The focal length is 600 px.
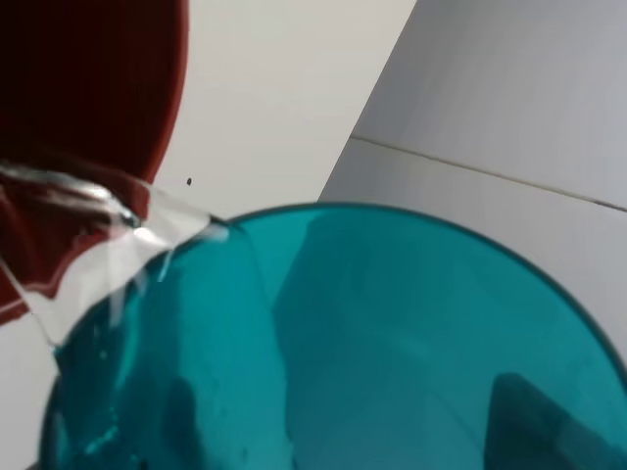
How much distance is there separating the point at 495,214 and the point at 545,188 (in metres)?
0.048

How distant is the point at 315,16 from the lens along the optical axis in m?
0.350

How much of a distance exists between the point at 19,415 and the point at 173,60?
180mm

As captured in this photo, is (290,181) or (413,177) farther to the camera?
(413,177)

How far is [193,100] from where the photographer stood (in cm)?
26.9

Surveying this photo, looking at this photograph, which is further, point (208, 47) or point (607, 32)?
point (607, 32)

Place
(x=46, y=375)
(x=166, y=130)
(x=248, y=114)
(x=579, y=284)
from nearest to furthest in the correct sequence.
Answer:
1. (x=166, y=130)
2. (x=46, y=375)
3. (x=248, y=114)
4. (x=579, y=284)

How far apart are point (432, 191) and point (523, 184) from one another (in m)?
0.082

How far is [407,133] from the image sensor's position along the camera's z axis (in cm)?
59.4

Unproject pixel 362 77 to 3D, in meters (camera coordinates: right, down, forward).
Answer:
(0.036, -0.120, 0.453)

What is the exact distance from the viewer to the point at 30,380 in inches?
9.14

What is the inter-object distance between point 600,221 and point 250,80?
33.9 cm

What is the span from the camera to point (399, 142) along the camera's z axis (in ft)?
1.954

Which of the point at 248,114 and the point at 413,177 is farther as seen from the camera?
the point at 413,177

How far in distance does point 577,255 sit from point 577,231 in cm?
2.0

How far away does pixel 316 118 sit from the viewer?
0.401 meters

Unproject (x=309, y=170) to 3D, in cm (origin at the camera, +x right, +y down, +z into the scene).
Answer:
(-0.5, -4.6, 42.0)

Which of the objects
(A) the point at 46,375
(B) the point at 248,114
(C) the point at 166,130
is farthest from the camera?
(B) the point at 248,114

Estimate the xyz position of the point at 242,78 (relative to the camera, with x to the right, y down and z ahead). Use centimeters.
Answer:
(-3.7, -7.9, 30.0)

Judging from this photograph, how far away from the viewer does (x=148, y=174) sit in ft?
0.375

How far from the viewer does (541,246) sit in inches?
20.34

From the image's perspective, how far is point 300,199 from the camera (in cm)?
42.3

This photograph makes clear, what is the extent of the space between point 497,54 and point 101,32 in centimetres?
52.8
